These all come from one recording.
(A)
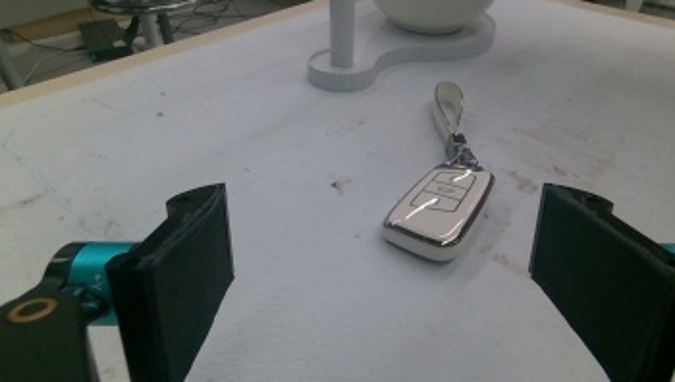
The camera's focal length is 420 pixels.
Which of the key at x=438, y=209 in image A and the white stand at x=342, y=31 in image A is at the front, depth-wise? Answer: The key
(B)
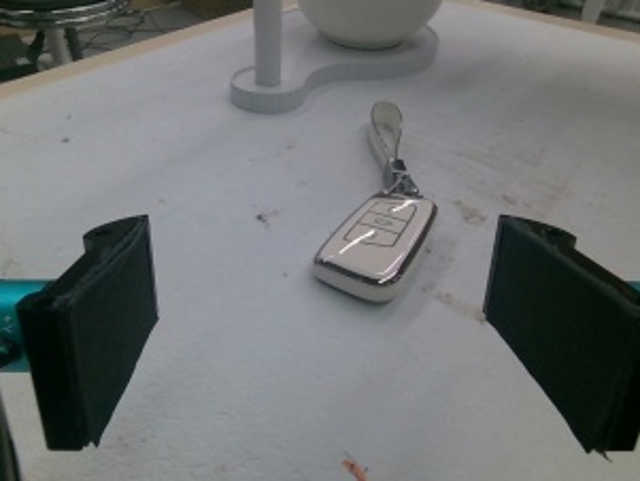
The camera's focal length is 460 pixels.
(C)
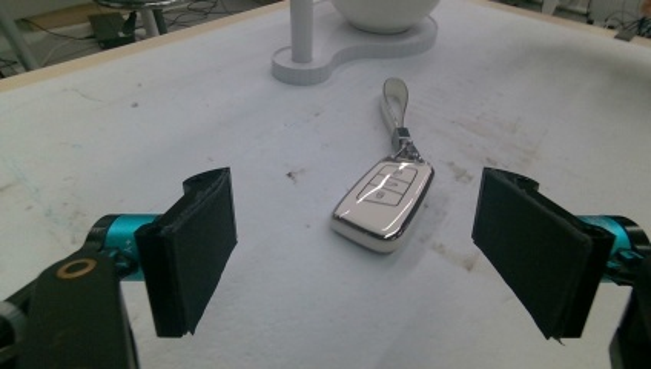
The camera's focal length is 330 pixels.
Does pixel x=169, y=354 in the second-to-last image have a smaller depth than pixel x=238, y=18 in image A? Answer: Yes
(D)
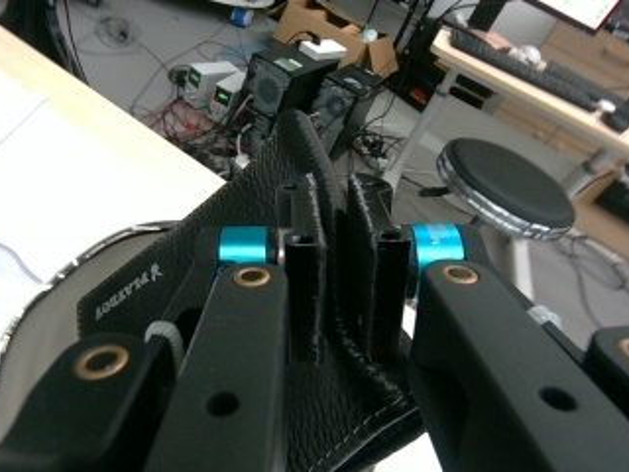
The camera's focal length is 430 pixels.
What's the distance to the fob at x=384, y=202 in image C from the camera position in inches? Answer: Roughly 7.1 inches
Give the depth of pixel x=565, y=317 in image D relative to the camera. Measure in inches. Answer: Roughly 59.4 inches
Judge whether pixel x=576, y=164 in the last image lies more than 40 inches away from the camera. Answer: Yes
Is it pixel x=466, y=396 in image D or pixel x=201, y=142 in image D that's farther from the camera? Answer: Pixel x=201, y=142 in image D
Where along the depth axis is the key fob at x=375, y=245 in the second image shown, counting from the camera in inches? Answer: Roughly 8.2 inches
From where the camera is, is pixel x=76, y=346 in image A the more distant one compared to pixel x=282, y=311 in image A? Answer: No
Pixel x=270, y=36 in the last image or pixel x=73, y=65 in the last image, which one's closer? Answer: Pixel x=73, y=65 in the last image
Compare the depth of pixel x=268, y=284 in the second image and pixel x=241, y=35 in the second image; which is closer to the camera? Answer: Pixel x=268, y=284 in the second image
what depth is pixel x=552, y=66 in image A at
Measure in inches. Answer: Roughly 15.6 inches
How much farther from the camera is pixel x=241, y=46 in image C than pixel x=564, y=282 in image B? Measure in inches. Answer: 10.9 inches
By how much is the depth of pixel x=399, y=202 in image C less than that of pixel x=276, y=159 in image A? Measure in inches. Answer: 3.6 inches
